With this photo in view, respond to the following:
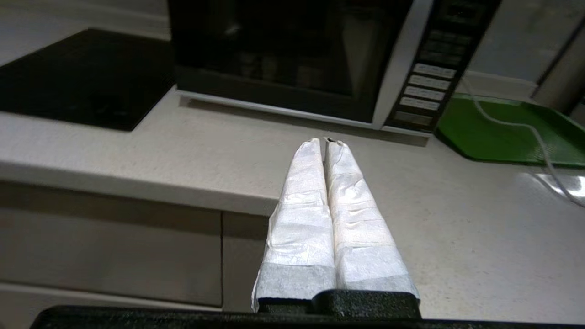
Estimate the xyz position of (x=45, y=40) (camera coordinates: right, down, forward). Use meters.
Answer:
(-0.602, -0.304, 0.701)

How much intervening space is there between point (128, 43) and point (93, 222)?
0.493 meters

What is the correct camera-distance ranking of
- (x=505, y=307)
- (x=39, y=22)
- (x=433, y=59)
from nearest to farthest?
(x=505, y=307) < (x=433, y=59) < (x=39, y=22)

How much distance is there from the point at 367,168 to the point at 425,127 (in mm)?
149

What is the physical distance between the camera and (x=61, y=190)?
436 mm

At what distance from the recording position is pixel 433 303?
1.069 ft

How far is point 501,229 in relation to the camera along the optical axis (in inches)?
17.11

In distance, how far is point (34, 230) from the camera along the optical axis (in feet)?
1.665

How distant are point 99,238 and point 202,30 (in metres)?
0.399

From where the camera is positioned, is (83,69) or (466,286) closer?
(466,286)

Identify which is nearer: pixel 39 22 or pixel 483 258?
pixel 483 258

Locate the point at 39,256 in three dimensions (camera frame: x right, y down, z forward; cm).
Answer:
(-49.4, 17.5, 56.3)

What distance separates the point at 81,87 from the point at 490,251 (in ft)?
2.411

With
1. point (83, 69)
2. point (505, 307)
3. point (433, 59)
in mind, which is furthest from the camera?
point (83, 69)

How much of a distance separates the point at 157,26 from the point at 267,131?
1.829 feet

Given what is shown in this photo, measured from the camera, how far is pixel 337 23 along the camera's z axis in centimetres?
44.7

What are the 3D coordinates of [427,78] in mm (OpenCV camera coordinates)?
(222, -146, 486)

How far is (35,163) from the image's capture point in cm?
39.0

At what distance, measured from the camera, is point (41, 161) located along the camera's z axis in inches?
15.50

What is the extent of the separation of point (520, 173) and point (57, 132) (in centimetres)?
81.6

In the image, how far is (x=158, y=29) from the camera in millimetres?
830

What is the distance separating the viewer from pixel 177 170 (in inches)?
16.75

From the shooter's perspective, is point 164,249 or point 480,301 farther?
point 164,249
